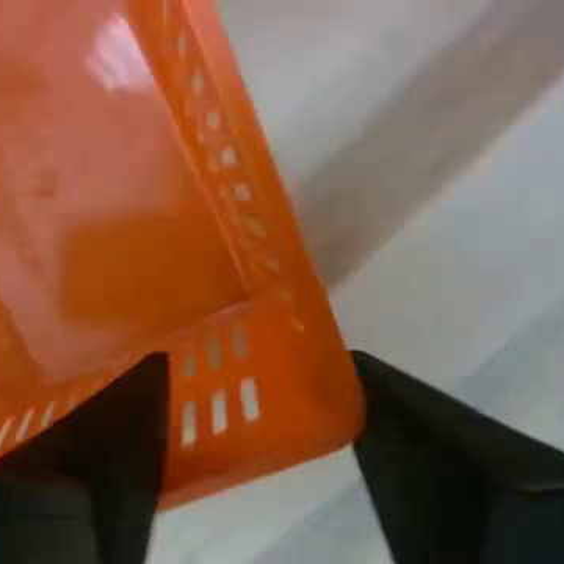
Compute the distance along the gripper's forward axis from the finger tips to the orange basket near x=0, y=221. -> ~41 mm.
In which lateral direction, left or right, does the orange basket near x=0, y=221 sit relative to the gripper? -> Left.
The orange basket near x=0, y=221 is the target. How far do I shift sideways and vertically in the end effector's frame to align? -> Left by 68 mm, up by 25 mm.
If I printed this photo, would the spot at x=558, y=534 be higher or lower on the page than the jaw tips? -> Lower.
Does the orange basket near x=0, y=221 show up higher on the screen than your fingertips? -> Yes.
